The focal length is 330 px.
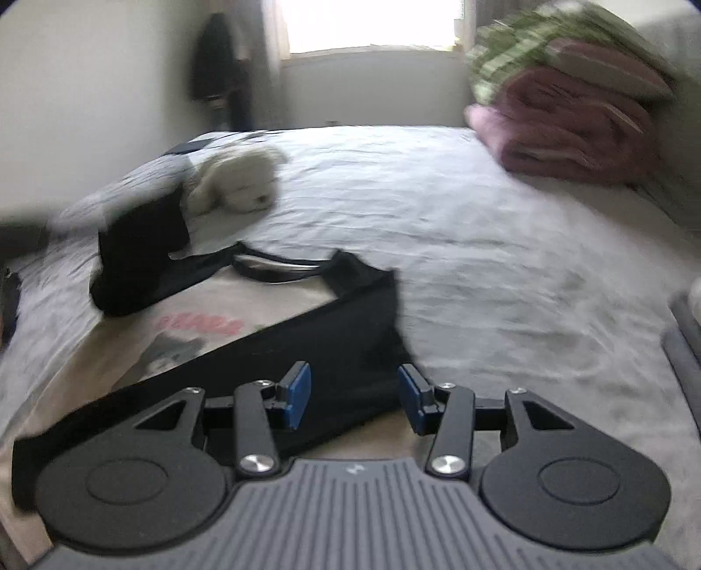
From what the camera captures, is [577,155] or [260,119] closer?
[577,155]

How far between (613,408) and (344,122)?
2.526m

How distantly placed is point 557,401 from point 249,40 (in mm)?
2818

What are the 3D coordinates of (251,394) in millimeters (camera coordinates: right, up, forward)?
(-28, -29, 86)

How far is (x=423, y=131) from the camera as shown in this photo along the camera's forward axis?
123.4cm

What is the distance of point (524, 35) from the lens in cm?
67.3

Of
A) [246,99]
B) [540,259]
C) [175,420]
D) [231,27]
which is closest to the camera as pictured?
[175,420]

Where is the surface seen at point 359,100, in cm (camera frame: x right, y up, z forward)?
(5.5, 143.9, 215.7)

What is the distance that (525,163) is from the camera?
71.5 cm

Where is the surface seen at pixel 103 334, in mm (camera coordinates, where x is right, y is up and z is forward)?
(-310, -53, 317)

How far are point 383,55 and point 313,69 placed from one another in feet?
1.812

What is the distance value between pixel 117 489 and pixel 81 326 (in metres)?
0.440

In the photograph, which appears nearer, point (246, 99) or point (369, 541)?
point (369, 541)

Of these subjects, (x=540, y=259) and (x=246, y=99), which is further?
(x=246, y=99)

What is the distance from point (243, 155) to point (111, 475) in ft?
2.006

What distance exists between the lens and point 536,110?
0.668 metres

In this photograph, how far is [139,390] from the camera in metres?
0.246

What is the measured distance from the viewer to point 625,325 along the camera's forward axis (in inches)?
10.89

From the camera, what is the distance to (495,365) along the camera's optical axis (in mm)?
263

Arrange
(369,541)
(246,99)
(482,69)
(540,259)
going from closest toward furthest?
(369,541) → (540,259) → (482,69) → (246,99)

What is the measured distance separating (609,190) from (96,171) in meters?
2.403

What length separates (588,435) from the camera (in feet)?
0.189

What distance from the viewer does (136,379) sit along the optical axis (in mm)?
264
